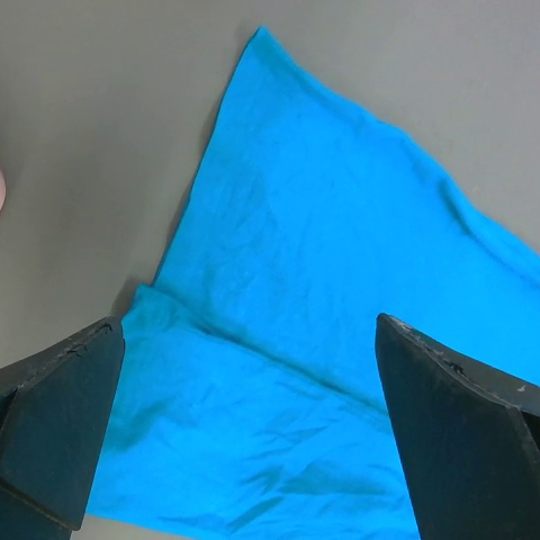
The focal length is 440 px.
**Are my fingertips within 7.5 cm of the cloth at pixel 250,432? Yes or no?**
no

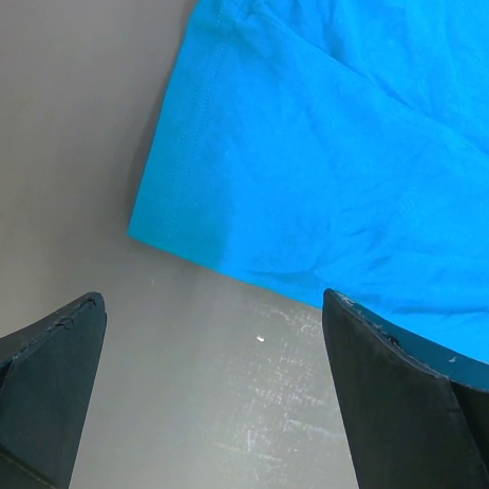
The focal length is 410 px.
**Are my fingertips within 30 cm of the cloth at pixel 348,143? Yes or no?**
yes

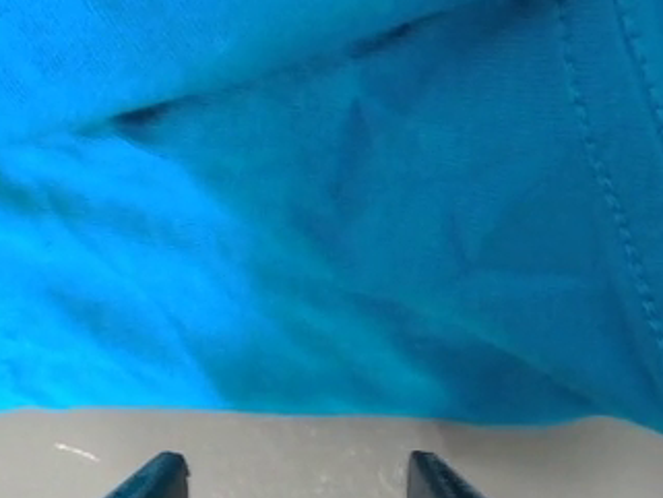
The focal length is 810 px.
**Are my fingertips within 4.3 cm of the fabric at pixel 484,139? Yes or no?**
no

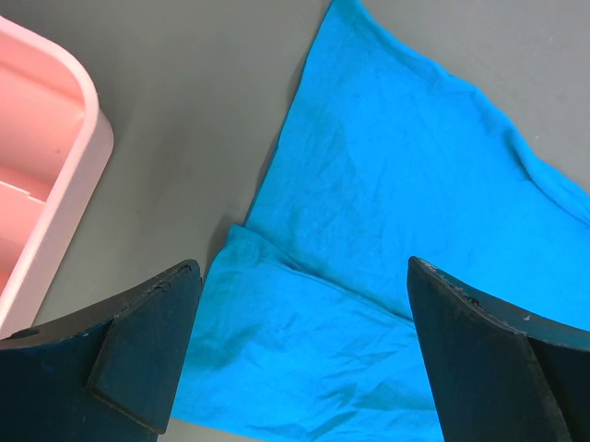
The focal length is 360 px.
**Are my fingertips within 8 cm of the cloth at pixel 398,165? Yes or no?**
no

